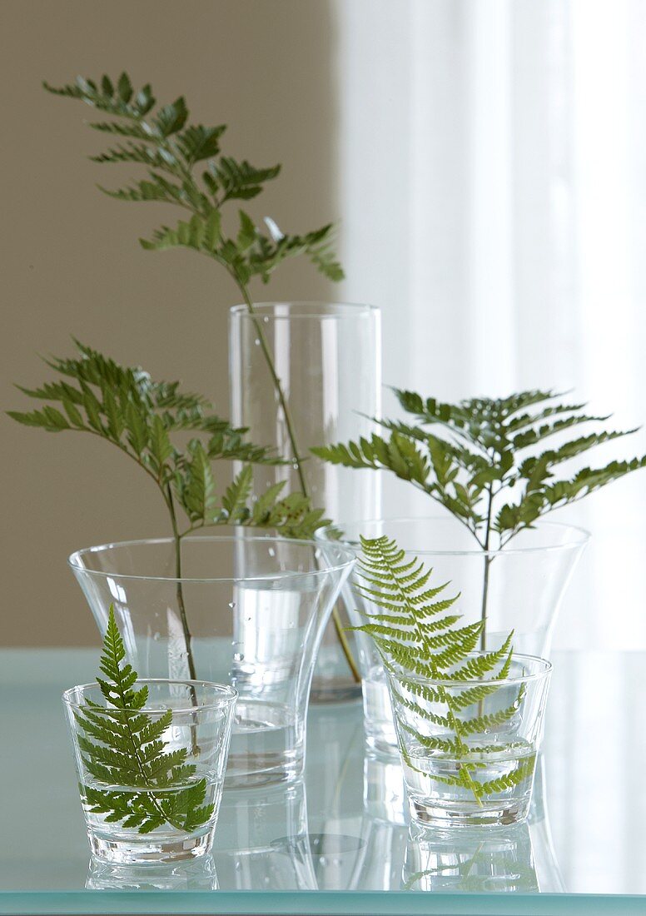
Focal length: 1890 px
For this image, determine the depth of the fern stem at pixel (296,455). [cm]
roughly 121.0 cm

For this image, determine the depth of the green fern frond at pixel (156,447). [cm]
roughly 104.5 cm

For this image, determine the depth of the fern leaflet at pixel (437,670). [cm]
roughly 96.0 cm

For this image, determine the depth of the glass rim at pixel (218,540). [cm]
roughly 108.7 cm

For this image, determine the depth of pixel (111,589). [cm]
roughly 100.4 cm

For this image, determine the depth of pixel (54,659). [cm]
roughly 132.4 cm

